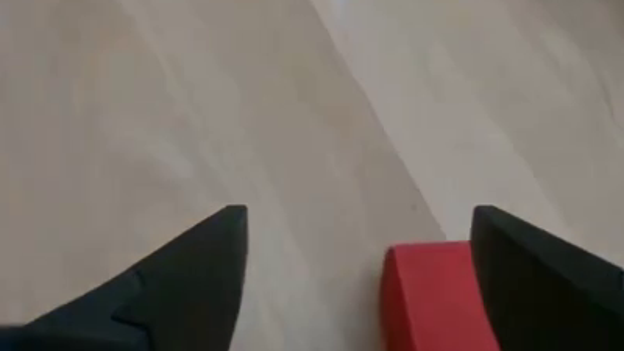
distance between the surface at <604, 208> and the red block at <437, 312> (centimeters)	9
the surface at <414, 220> or the red block at <437, 312> farther away	surface at <414, 220>
the surface at <604, 208> vs the surface at <125, 177> nearer	surface at <125, 177>
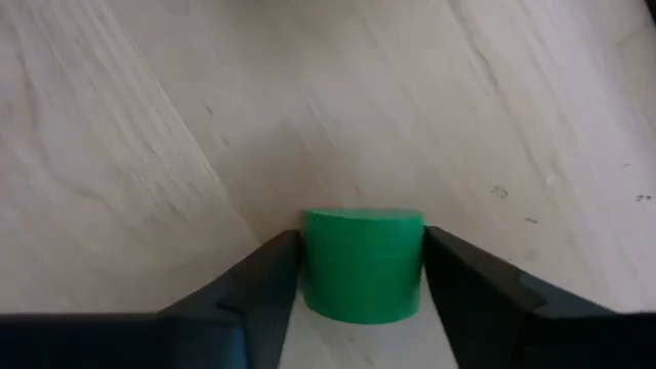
distance between the surface at <31, 268> and the small green block at <361, 260> (centimeters)	9
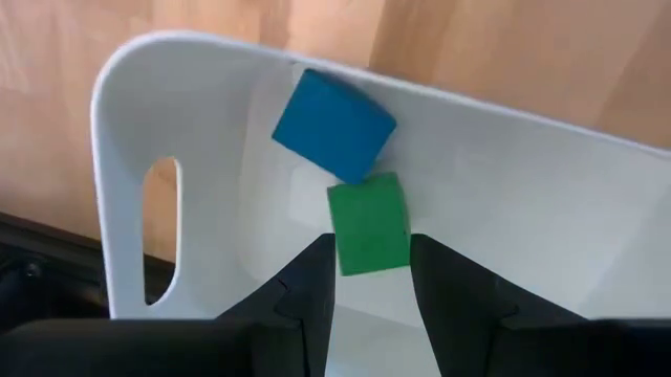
distance between the green block at <368, 222> and the blue block at <334, 125> (centimeters)	4
